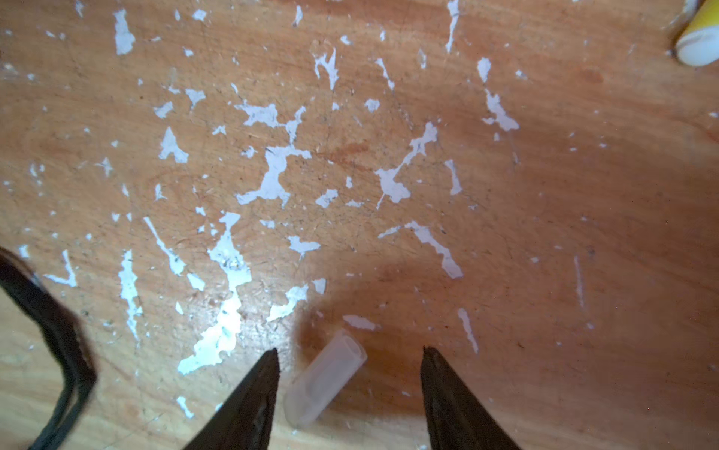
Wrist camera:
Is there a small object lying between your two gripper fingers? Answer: Yes, a small pale cylindrical object is lying between them.
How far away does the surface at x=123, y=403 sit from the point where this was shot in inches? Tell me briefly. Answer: I'd estimate 4.5 inches.
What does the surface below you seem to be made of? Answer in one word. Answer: Wood
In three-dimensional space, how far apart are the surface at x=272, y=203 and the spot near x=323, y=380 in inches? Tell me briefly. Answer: Estimated: 2.9 inches.
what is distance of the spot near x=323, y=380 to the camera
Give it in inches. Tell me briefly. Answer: Estimated at 4.1 inches.
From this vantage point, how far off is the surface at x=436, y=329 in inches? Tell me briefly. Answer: Close to 4.3 inches.
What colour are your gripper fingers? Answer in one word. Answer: Black
